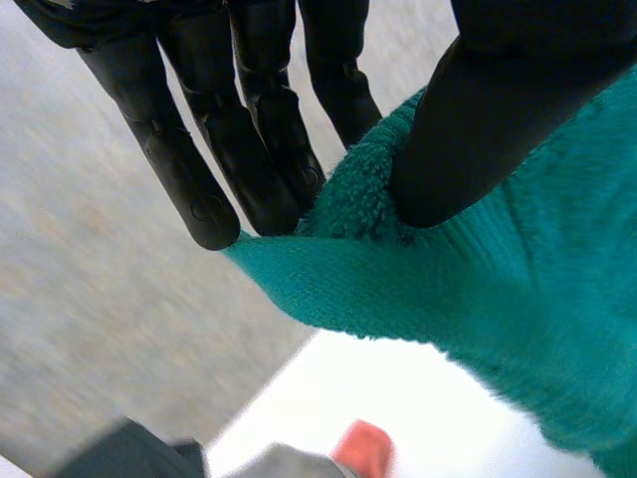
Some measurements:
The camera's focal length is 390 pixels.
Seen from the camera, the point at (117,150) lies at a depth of 24 in.
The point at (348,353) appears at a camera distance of 24 in.
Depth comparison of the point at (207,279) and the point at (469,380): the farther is the point at (207,279).
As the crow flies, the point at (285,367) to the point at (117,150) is 18 in.
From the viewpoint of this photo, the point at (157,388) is 25 in away.
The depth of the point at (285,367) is 28 in.
